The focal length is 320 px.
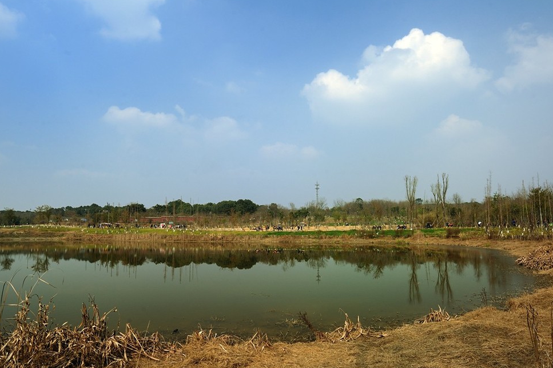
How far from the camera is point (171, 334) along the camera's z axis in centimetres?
822

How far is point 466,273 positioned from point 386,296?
8157mm

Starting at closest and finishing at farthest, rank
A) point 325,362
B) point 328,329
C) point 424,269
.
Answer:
point 325,362 < point 328,329 < point 424,269

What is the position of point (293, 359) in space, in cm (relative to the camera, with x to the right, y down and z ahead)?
(29, 307, 550)

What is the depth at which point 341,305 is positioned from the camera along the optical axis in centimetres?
1135

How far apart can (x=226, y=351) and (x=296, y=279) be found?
11.7 m

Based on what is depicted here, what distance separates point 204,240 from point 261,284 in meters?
27.7

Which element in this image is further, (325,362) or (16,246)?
(16,246)

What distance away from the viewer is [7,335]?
622 cm

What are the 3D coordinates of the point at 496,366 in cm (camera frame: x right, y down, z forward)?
(299, 249, 424)

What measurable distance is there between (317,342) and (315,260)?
18.2m

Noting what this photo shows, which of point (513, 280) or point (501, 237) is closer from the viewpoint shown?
point (513, 280)

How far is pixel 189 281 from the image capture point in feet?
53.9

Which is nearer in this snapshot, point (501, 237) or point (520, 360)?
point (520, 360)

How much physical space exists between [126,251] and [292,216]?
28666mm

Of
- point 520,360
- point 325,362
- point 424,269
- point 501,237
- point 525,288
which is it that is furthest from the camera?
point 501,237

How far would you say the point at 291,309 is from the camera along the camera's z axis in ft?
35.6

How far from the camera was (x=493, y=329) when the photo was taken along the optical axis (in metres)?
6.06

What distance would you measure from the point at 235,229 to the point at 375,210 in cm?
2434

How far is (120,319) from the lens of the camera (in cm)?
937

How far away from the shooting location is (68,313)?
1000 centimetres

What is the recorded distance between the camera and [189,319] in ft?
31.8

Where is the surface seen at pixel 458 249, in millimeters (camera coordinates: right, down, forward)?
(17698, 6436, 30672)
